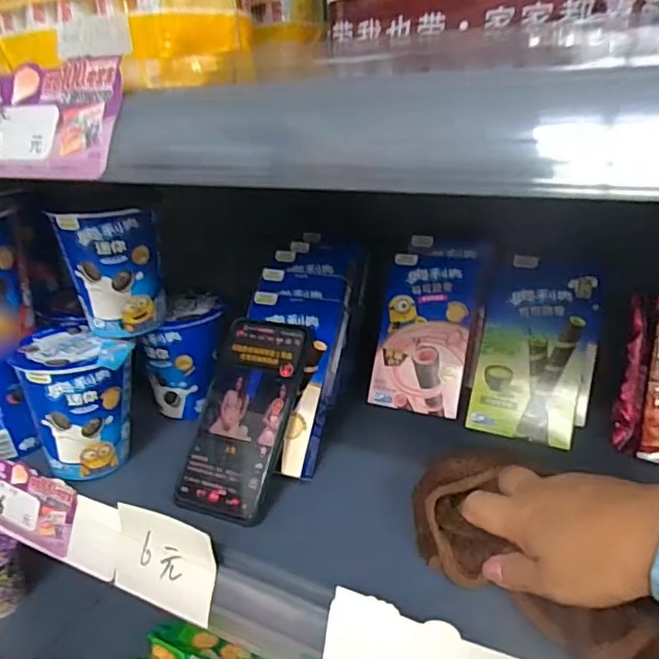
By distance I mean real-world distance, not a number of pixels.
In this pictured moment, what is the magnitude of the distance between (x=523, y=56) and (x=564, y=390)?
0.956ft

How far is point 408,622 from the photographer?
319 millimetres

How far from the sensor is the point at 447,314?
52.2cm

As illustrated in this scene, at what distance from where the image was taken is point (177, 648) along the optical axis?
650 millimetres

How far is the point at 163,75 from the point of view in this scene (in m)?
0.299

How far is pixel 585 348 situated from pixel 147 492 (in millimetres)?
384

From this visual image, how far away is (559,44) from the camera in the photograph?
0.848 ft

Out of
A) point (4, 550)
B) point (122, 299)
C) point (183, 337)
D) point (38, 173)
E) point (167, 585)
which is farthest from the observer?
point (4, 550)

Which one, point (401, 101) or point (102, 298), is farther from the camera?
point (102, 298)

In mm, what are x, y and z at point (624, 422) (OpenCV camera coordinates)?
(252, 80, 480)

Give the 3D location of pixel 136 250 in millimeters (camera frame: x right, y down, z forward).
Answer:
(-155, -63, 442)

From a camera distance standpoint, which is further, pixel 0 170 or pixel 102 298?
pixel 102 298

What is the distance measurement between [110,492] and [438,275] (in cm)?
34.4

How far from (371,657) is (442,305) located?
0.307m

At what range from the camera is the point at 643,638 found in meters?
0.290

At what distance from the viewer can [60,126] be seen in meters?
0.269

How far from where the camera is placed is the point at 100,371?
42.6 cm

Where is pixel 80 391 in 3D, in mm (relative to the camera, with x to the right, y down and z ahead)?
(-194, 49, 426)

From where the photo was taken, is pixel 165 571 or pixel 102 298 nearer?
pixel 165 571

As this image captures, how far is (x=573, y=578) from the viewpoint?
293 millimetres

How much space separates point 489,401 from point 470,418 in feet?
0.074

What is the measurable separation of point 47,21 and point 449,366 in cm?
40.2

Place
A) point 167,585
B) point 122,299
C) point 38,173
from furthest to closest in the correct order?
point 122,299
point 167,585
point 38,173
